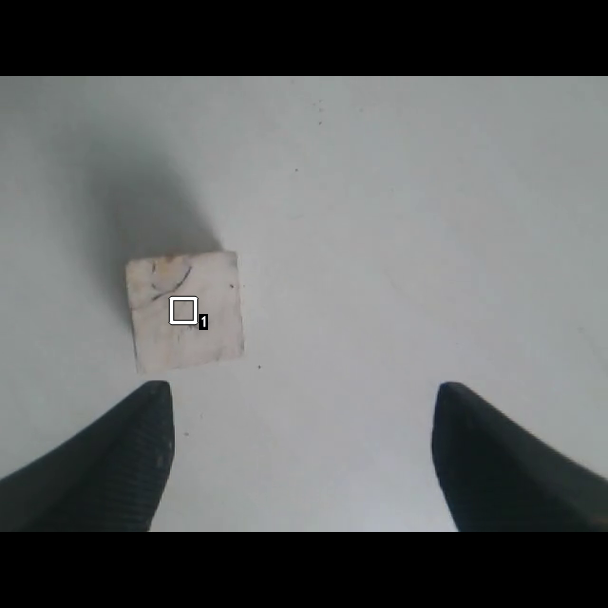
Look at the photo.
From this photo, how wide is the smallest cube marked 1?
1.5 in.

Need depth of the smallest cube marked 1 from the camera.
6.6 in.

